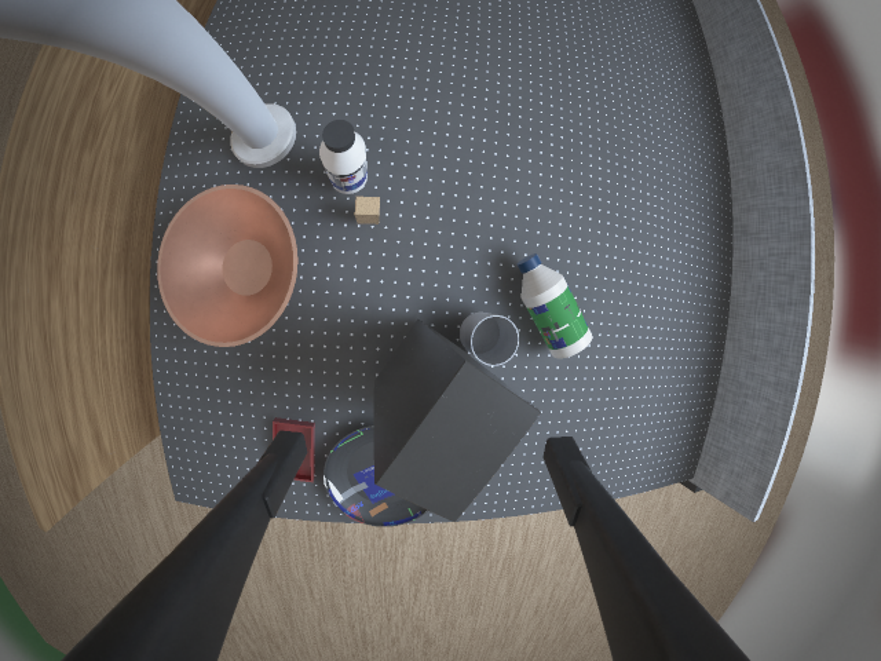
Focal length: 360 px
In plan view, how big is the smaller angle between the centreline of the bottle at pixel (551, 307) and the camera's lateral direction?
58 degrees
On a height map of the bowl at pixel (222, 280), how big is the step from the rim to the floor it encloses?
8.1 cm
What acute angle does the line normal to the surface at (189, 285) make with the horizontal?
31 degrees
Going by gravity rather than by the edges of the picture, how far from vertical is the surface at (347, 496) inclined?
64 degrees
